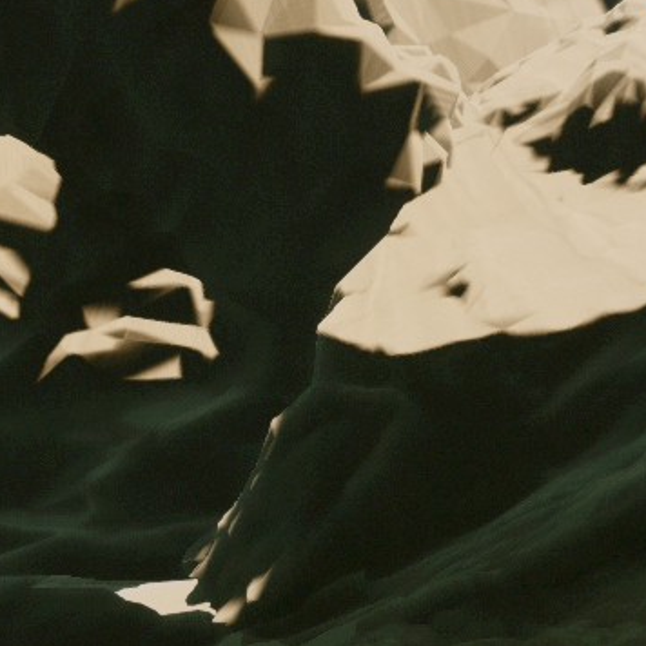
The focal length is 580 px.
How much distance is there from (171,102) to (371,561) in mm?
8696

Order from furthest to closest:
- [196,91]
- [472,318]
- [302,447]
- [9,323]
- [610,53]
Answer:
[610,53], [196,91], [9,323], [302,447], [472,318]

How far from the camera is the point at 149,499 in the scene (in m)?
13.5

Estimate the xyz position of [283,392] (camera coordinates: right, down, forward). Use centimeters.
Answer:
(-99, 159, 1372)

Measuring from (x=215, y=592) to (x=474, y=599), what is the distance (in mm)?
7980

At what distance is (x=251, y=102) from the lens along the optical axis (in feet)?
35.6

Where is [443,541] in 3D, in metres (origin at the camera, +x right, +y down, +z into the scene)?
(1.47, 2.75, 7.88)

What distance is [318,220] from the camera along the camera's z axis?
1199 cm

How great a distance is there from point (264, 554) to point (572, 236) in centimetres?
642

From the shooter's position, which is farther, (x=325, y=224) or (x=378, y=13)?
(x=378, y=13)

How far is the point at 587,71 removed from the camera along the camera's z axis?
13.5 metres

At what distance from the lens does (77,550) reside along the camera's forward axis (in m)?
15.8

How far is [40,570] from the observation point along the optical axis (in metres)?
15.5

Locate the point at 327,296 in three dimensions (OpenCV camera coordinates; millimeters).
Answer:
(26, -630, 13212)

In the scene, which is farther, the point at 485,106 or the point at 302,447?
the point at 485,106

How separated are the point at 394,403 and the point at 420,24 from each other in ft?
46.4

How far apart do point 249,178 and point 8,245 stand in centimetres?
475

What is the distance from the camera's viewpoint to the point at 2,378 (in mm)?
10675

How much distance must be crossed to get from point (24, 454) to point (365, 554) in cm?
781

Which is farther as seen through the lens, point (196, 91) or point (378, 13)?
point (378, 13)

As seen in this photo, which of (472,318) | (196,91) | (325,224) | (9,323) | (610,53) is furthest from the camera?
(610,53)

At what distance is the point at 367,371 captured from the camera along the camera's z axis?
8.35 meters

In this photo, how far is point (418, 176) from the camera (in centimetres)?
1190
